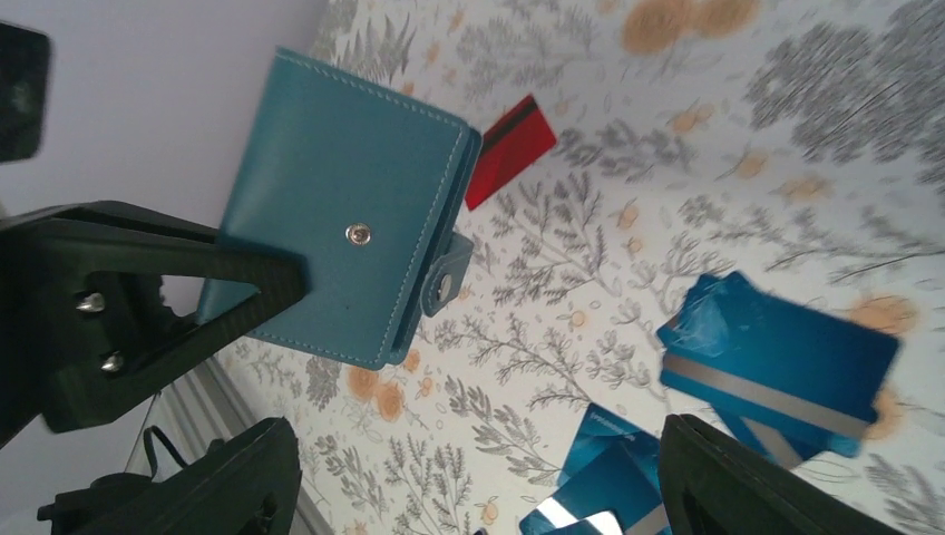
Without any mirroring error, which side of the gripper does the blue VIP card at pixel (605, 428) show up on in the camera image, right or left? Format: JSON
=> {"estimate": "right"}
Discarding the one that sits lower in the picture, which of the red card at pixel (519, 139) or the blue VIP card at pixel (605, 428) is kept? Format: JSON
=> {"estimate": "the red card"}
